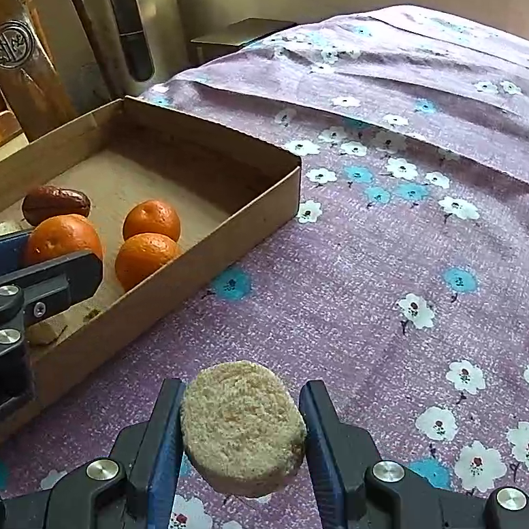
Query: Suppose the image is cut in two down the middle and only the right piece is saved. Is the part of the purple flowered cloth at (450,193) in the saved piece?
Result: Yes.
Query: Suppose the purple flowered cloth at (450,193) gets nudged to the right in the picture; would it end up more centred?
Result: No.
